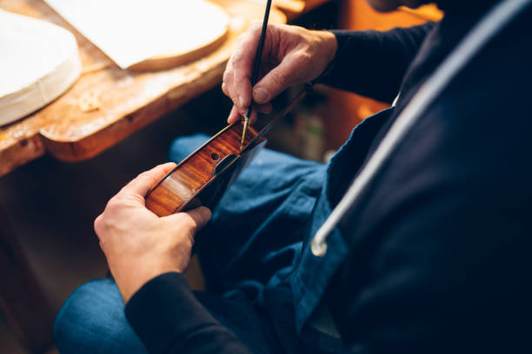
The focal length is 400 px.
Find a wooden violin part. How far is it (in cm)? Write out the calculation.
Position in the image: (204, 173)
Edges: (153, 212), (256, 133)
Apparent size = √((256 − 153)² + (212 − 133)²) = 130 px
True size ≈ 14.0 cm
Depth = focal length × true size / apparent size = 400 × 14.0 / 130 = 43.1 cm
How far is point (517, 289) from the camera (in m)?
0.26
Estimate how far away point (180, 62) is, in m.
0.56
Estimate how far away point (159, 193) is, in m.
0.41
